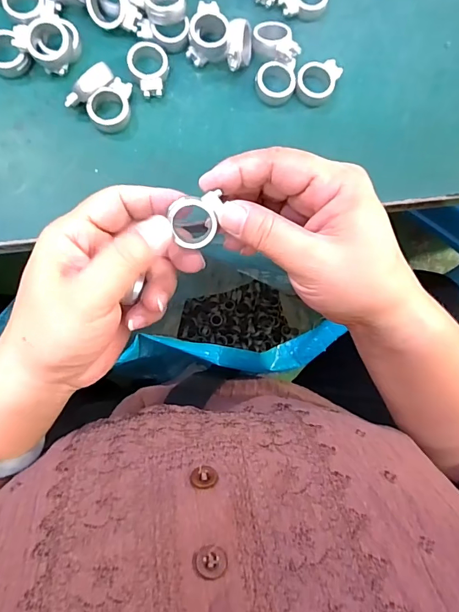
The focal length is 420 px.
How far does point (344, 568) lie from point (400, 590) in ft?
0.071

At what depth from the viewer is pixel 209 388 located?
0.358 metres

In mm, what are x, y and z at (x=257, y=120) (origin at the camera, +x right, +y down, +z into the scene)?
(19, -125, 284)

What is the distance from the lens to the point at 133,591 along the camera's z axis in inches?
6.43

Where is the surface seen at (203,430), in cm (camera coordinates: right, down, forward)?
(-1.4, 6.8, 23.2)

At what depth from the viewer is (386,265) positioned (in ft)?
0.670

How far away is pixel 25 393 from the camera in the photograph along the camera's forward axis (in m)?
0.213

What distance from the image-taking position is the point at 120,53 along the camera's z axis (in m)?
0.280

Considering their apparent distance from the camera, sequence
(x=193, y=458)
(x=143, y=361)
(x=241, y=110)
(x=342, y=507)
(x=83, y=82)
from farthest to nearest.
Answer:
1. (x=143, y=361)
2. (x=241, y=110)
3. (x=83, y=82)
4. (x=193, y=458)
5. (x=342, y=507)

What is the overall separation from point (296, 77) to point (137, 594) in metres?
0.298

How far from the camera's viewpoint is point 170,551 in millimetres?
177

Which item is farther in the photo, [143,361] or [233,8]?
[143,361]

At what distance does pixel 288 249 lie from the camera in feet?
0.672

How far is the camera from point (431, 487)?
0.669 feet

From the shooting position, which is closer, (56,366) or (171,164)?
(56,366)

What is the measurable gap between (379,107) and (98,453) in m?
0.285

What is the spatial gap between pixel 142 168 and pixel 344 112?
0.468 feet

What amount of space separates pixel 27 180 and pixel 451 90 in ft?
0.971

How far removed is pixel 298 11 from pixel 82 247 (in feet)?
0.732

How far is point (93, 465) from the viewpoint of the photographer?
0.212 m

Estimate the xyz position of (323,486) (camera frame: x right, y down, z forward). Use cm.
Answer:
(4.4, 8.5, 19.7)

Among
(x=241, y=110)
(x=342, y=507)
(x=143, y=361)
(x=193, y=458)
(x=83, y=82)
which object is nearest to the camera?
(x=342, y=507)
